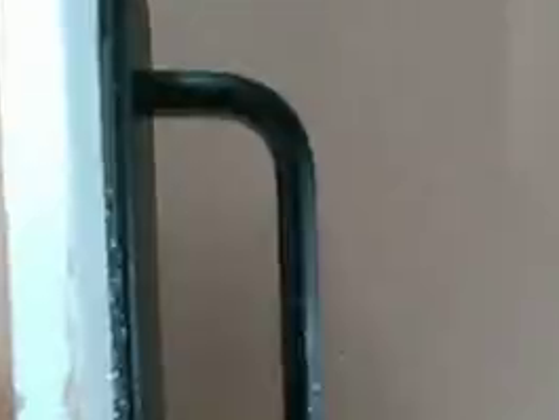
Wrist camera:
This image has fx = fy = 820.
Q1. Work out how far point 412,241 is from the camera's viewpoint.
A1. 28.1 centimetres

Q2. Give me the range from the camera to point 557,368.
A2. 27.6 centimetres

Q3. Give me the range from the camera to point 195,195.
A3. 28.7 centimetres

Q4. I'd like the distance from the camera to point 123,13.
A4. 15.6 centimetres

